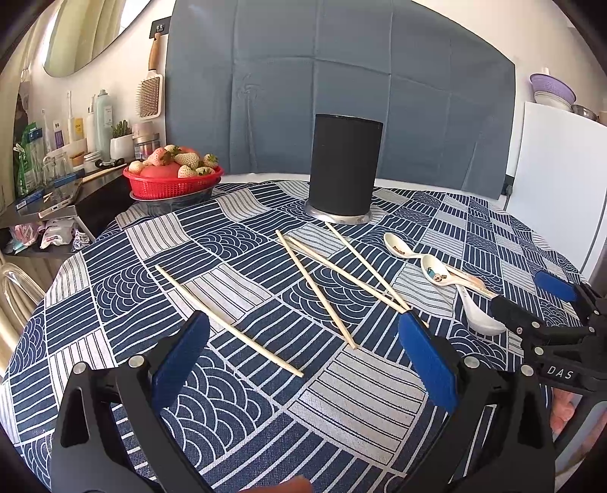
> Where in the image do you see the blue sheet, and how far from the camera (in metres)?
342,83, 0.475 m
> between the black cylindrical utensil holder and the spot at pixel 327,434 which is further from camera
The black cylindrical utensil holder, it's more distant.
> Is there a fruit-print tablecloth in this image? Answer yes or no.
no
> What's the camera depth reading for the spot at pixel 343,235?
Depth: 0.320 m.
